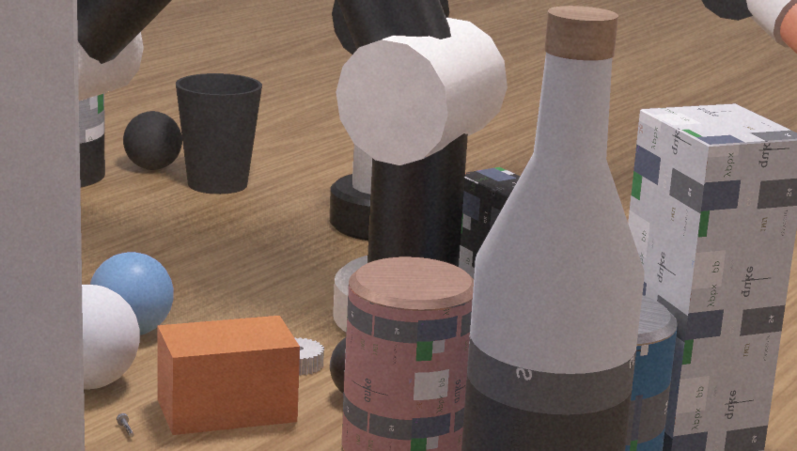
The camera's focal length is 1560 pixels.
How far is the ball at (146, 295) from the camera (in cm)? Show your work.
Actual size ≈ 5.4 cm
Edge pixels: (110, 258), (167, 316)
Size in pixels = √((167 - 110)² + (316 - 258)²) = 81 px
Depth = focal length · actual size / size in pixels = 1560 · 5.4 / 81 = 104.0 cm
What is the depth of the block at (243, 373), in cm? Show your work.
Actual size ≈ 8.6 cm
Edge pixels: (158, 380), (298, 369)
Size in pixels = √((298 - 158)² + (380 - 369)²) = 140 px
Depth = focal length · actual size / size in pixels = 1560 · 8.6 / 140 = 95.8 cm
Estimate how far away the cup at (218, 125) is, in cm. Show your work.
Actual size ≈ 11.1 cm
Edge pixels: (218, 73), (218, 194)
Size in pixels = 194 - 73 = 121 px
Depth = focal length · actual size / size in pixels = 1560 · 11.1 / 121 = 143.1 cm
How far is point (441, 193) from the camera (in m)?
1.04
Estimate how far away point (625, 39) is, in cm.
202.3
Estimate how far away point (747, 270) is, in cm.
85.4
